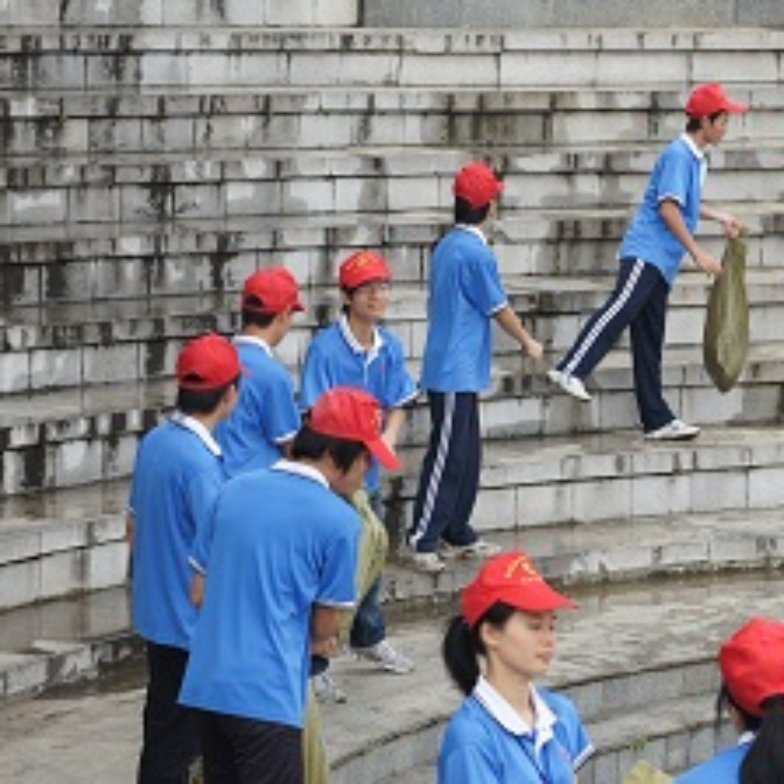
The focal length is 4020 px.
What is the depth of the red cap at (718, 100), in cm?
1830.0
